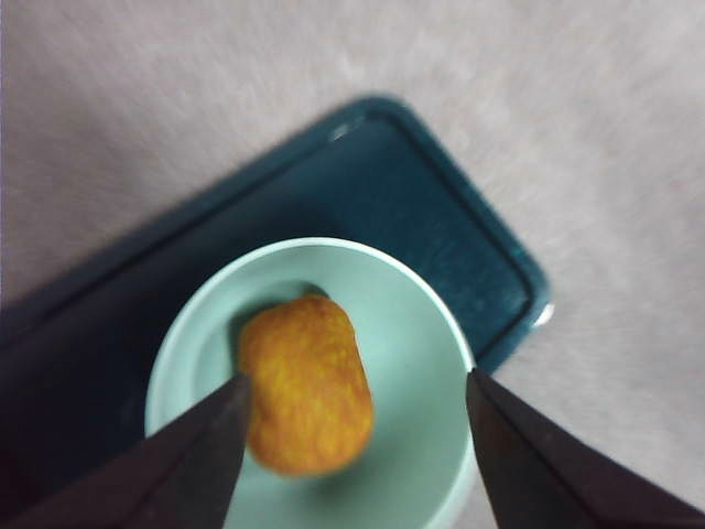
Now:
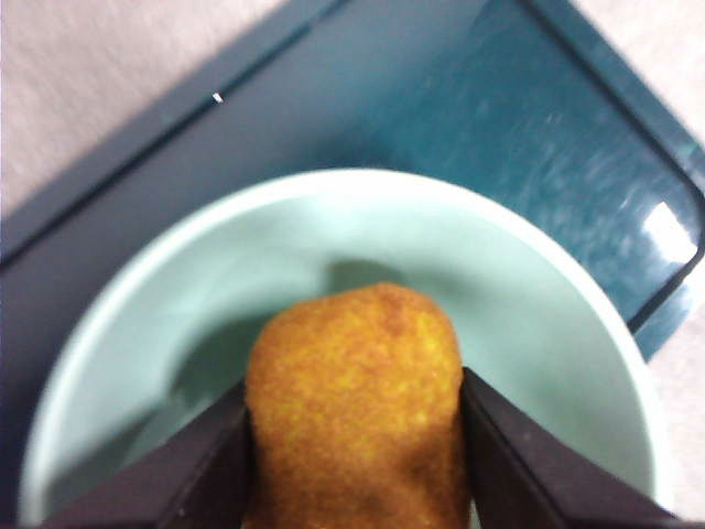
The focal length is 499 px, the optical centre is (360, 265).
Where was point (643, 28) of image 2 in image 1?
[495, 178]
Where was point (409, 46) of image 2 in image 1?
[357, 176]
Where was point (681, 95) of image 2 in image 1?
[516, 219]
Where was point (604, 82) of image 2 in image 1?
[470, 208]
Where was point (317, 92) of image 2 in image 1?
[300, 197]
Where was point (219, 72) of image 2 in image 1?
[241, 180]
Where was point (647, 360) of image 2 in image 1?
[491, 376]
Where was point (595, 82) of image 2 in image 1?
[465, 207]
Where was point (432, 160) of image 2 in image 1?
[368, 244]
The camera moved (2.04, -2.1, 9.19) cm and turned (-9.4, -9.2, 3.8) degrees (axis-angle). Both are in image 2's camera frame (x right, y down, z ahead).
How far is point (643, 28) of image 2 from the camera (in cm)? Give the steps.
Match in image 1: (495, 178)
Lens distortion: small
Without the rotation = (495, 178) rotated by (9.4, 9.2, -3.8) degrees = (585, 69)
Parallax in x = 585 - 643 = -58 px
Pixels from centre = 585 - 360 = 225 px
Depth = (focal length · move right - pixels from centre · move ahead) / parallax = (499 · 2.04 - 225 · 9.19) / (-58) = (1017.96 - 2067.75) / (-58) = -1049.79 / (-58) = 18.1 cm
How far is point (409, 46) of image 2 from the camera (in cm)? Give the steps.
Match in image 1: (357, 176)
Lens distortion: small
Without the rotation = (357, 176) rotated by (9.4, 9.2, -3.8) degrees = (430, 84)
Parallax in y = 84 - 46 = 38 px
Pixels from centre = 84 - 265 = -181 px
Depth = (focal length · move down - pixels from centre · move ahead) / parallax = (499 · (-2.1) - (-181) · 9.19) / 38 = (-1047.9 - (-1663.39)) / 38 = 615.49 / 38 = 16.2 cm
